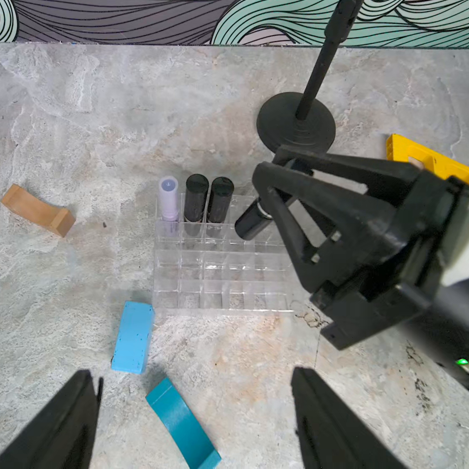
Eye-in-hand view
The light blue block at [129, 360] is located 17.6 centimetres from the end effector's fingertips.
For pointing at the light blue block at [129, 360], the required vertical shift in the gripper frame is down.
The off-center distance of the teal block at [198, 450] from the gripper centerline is 0.3 centimetres to the right.
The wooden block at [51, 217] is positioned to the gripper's left.
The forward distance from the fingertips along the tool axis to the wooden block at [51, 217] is 22.6 centimetres.
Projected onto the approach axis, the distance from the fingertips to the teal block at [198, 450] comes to 6.8 centimetres.
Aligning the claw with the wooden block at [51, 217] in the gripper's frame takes 16.3 centimetres to the left and 4.9 centimetres down.
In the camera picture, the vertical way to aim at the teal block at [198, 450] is down.
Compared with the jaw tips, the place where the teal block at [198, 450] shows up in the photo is lower.
